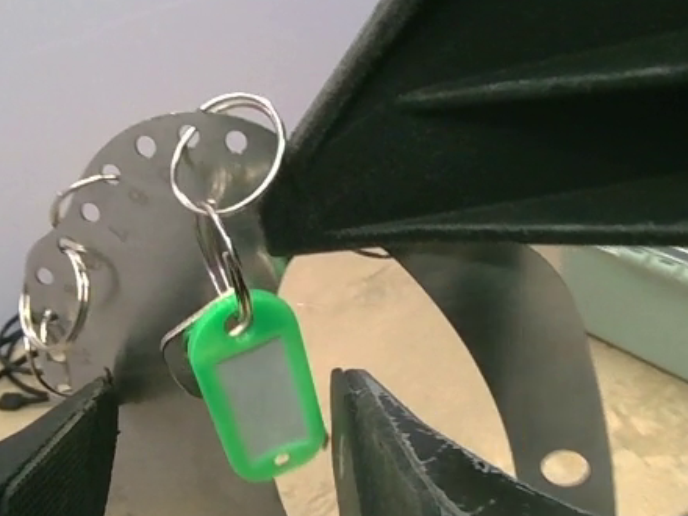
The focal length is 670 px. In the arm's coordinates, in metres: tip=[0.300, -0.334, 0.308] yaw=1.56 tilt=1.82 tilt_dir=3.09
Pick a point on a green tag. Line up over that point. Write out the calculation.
Green tag: at (260, 393)
Going straight down, the gripper lands at: (233, 380)
Gap right in the image ≈ 0.007 m
Gap up in the image ≈ -0.018 m
Image right, in the arm's axes = (cos(yaw), sin(yaw)) = (cos(1.56), sin(1.56)) = (0.011, 1.000)
Image up, in the arm's axes = (-sin(yaw), cos(yaw)) = (-1.000, 0.011)
Move = gap right × image right + gap up × image up = 0.007 × (0.011, 1.000) + (-0.018) × (-1.000, 0.011) = (0.018, 0.007) m
Goal = tip + move = (0.300, -0.334) + (0.018, 0.007) = (0.318, -0.327) m
Distance to move = √(0.018² + 0.007²) = 0.019 m
Lined up to begin with (within 0.02 m)? 0.019 < 0.02, so yes
